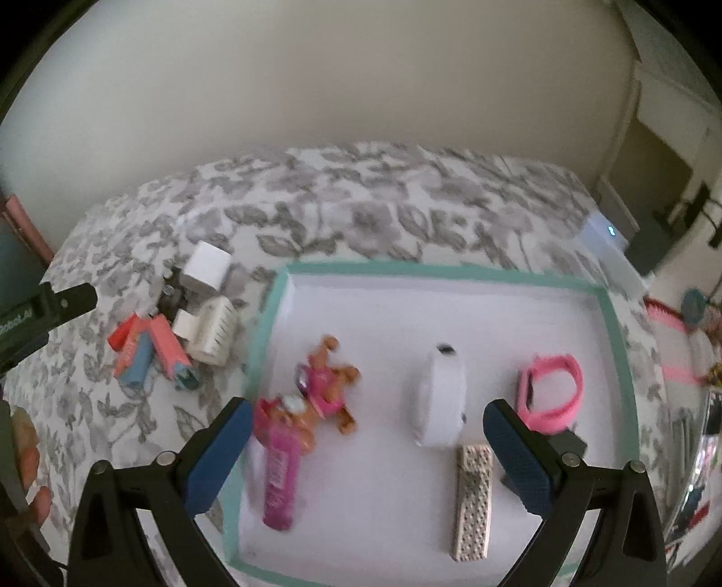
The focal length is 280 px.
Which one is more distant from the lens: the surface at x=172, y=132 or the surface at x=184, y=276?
the surface at x=172, y=132
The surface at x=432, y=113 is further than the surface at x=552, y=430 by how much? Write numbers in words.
eight inches
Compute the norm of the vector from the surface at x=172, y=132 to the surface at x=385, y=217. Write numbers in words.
twenty inches
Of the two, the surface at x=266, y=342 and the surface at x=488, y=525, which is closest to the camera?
the surface at x=488, y=525
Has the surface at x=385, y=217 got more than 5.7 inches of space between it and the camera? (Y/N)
Y
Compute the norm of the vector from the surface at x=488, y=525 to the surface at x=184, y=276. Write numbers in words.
twelve inches
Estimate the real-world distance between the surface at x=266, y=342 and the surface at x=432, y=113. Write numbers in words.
sixteen inches
